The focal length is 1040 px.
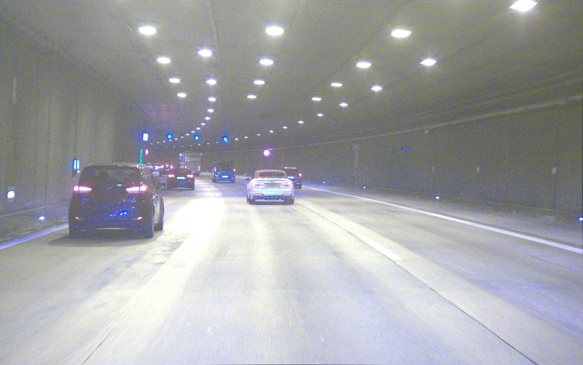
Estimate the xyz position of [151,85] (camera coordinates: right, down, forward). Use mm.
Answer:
(-6604, -4421, 49691)

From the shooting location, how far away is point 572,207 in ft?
107

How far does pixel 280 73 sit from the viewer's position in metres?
40.2

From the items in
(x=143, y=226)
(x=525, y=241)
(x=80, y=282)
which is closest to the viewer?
(x=80, y=282)

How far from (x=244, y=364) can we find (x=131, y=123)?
49.0 meters

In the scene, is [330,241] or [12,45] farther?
[12,45]

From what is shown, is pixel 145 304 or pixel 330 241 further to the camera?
pixel 330 241

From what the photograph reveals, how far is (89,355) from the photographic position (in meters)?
8.39

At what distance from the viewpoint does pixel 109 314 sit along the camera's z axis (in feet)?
35.3

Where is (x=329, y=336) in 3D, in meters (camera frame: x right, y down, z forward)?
(0.36, 1.42, 9.42)

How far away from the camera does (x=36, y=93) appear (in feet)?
94.9

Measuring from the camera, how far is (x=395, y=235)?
23340 millimetres

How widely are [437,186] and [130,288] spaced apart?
4194 centimetres

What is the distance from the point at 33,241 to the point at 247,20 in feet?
27.5

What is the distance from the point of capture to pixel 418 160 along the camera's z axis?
59.1 meters

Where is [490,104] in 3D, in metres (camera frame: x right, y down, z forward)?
(7.88, -2.89, 40.75)

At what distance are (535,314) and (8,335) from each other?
17.5ft

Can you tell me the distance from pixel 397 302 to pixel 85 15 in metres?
16.6

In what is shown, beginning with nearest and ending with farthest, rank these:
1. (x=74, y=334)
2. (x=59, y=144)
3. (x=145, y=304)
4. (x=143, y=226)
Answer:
(x=74, y=334) → (x=145, y=304) → (x=143, y=226) → (x=59, y=144)

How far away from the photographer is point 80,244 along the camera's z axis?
20153mm

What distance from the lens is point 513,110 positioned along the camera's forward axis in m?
38.5

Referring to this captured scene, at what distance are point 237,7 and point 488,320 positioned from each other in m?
14.7

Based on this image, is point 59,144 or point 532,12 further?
point 59,144
